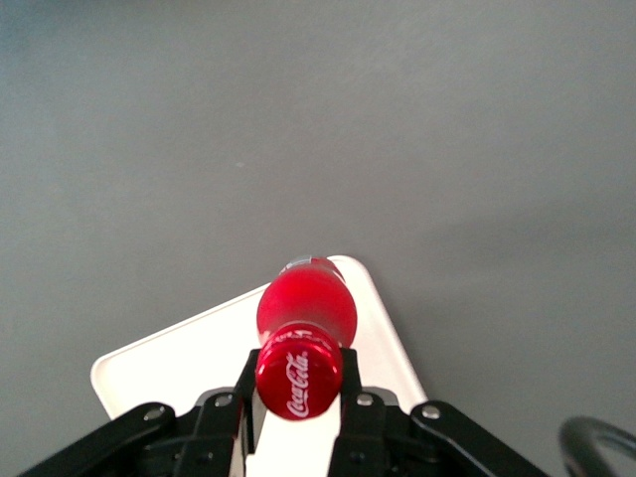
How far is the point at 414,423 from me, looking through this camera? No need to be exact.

101 mm

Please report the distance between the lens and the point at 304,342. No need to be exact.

125 mm

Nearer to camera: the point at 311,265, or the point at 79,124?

the point at 311,265

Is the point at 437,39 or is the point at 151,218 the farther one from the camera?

the point at 151,218

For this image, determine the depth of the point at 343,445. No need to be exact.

83 mm

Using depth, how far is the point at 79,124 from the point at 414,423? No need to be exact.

497 mm

